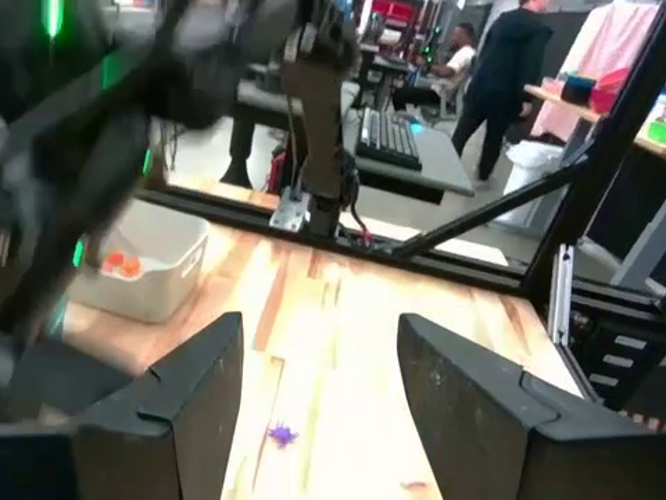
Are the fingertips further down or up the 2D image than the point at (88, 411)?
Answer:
Up
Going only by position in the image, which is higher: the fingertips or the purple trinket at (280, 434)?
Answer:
The fingertips
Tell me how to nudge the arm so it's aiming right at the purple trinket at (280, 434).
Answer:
Left 1.2 cm; down 24.2 cm
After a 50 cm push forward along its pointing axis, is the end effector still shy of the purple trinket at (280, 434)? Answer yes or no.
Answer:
No
